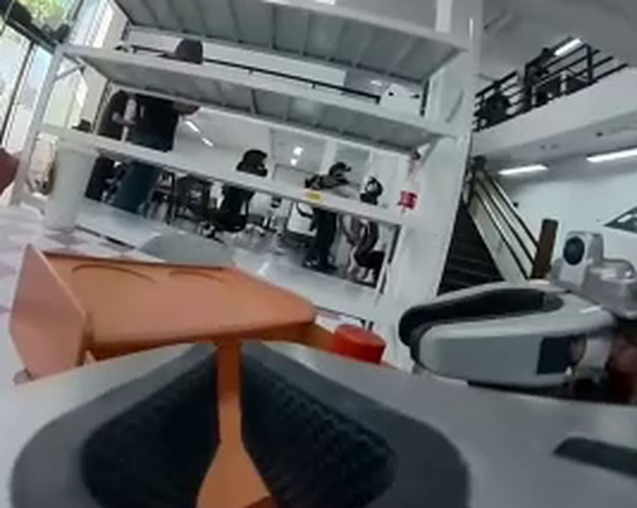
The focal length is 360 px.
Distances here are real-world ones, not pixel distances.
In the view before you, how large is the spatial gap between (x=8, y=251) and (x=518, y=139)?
6248 mm

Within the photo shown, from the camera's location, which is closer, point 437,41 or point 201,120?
point 437,41

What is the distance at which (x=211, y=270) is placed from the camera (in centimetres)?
41.7

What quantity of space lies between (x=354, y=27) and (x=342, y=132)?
2.117ft

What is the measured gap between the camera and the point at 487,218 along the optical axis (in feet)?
19.527

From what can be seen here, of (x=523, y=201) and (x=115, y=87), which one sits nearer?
(x=115, y=87)

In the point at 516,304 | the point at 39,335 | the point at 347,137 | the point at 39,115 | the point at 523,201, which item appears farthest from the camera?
the point at 523,201

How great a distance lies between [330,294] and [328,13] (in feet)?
4.420

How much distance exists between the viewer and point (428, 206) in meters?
2.023

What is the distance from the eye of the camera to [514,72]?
17.972ft

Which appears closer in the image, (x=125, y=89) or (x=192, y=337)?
(x=192, y=337)

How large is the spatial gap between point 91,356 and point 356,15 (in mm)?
1742

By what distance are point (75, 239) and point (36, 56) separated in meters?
6.541

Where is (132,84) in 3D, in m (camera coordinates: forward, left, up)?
(1.837, 1.124, 1.027)

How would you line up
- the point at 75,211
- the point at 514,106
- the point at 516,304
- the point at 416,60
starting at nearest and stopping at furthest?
the point at 516,304, the point at 75,211, the point at 416,60, the point at 514,106

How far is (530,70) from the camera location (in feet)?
16.805

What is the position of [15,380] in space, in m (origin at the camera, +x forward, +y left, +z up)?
(0.194, 0.199, -0.100)

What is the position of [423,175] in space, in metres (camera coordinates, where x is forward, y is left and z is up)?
(2.007, -0.593, 0.419)

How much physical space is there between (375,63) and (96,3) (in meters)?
6.566

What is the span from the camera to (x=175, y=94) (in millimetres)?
1900

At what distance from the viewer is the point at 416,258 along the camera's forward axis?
2080mm

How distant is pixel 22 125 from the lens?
456.9 cm

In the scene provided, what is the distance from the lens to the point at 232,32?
69.56 inches
